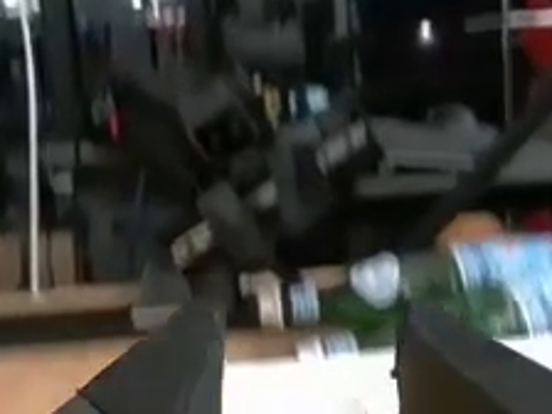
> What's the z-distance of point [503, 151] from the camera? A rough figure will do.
Approx. 0.80 m
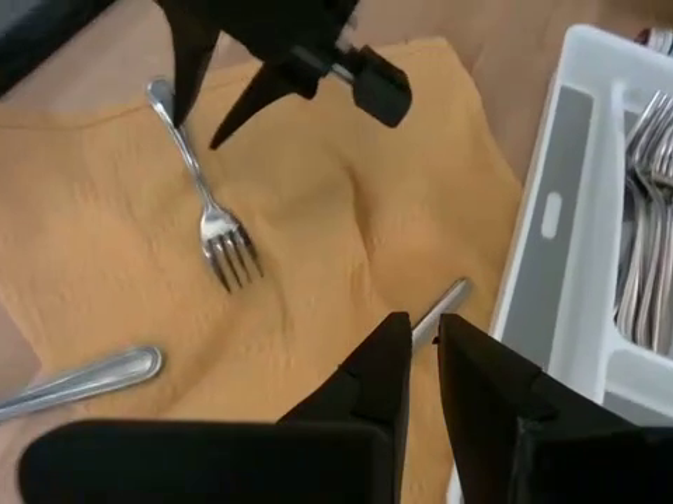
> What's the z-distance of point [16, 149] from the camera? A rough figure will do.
Approx. 0.30 m
